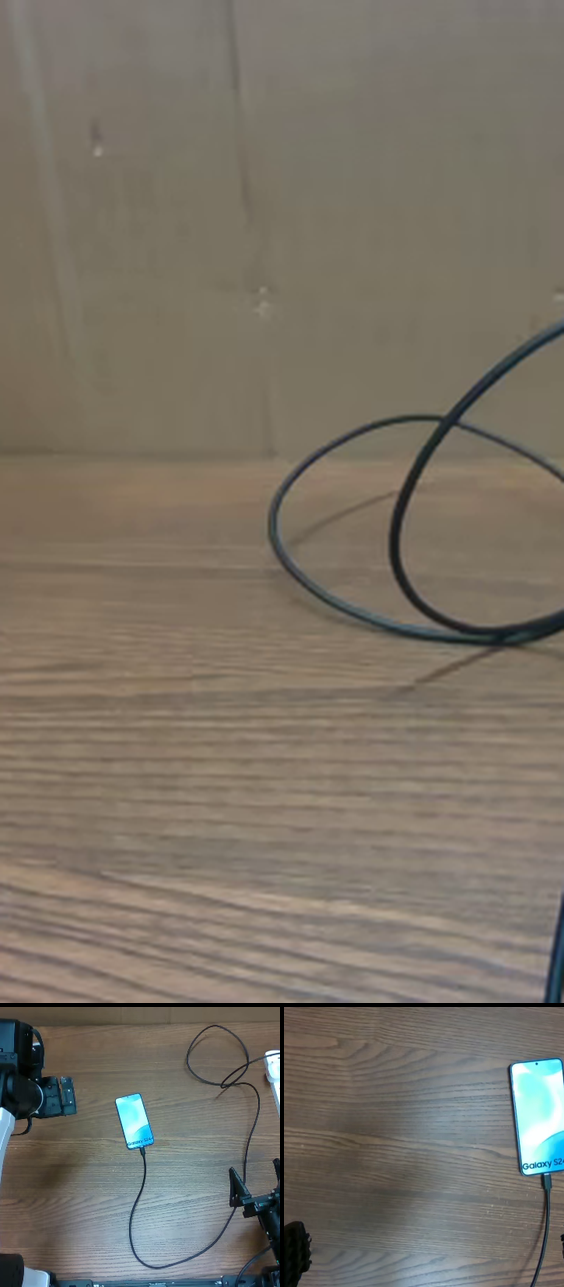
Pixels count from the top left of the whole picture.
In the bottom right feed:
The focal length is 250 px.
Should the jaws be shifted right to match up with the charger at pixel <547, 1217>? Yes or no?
Yes
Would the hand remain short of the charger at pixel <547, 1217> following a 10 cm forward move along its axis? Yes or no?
Yes
